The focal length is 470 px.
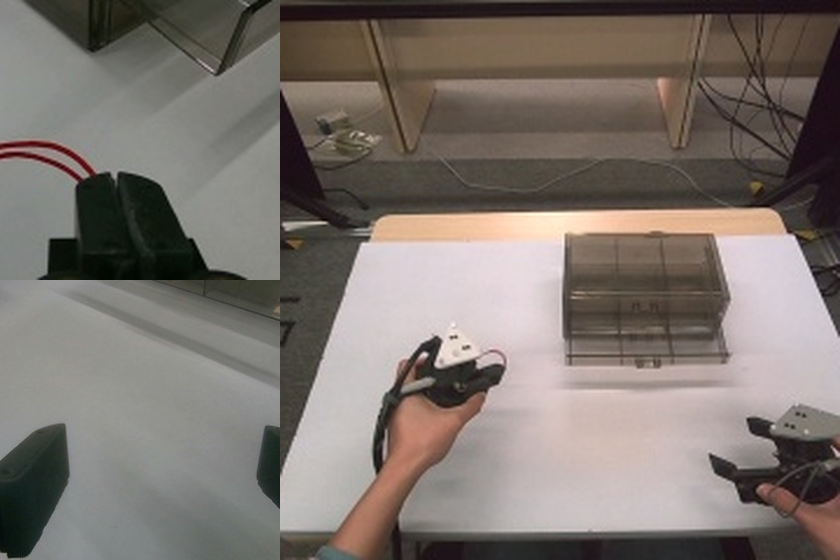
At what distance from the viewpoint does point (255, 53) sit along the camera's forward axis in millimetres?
255

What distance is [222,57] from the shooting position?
18.3cm

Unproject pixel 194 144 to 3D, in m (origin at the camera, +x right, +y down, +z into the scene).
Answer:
(0.023, 0.002, 0.214)

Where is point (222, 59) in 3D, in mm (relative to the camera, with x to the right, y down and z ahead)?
(30, -29, 183)

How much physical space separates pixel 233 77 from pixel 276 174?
0.190ft

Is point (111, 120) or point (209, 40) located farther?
point (111, 120)

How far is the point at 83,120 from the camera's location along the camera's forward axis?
0.705 feet

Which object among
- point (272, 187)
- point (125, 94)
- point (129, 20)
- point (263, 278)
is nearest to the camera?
point (263, 278)

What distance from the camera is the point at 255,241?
0.187 m

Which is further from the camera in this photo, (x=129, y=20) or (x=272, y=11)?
(x=129, y=20)

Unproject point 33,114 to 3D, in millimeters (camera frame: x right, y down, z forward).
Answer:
(-49, -12, 214)

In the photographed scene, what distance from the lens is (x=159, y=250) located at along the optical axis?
7.8 cm

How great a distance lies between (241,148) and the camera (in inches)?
8.48

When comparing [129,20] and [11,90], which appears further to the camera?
[129,20]

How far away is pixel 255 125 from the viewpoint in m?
0.225

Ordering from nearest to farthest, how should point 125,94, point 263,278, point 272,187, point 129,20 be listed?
point 263,278, point 272,187, point 125,94, point 129,20

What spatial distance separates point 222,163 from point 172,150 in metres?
0.022

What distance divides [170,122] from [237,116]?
32 millimetres

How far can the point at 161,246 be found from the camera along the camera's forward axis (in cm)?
8.0

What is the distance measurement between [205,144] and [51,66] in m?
0.084

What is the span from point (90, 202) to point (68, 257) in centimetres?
1.3

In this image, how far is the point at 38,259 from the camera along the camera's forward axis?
171 millimetres

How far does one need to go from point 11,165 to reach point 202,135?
0.086m
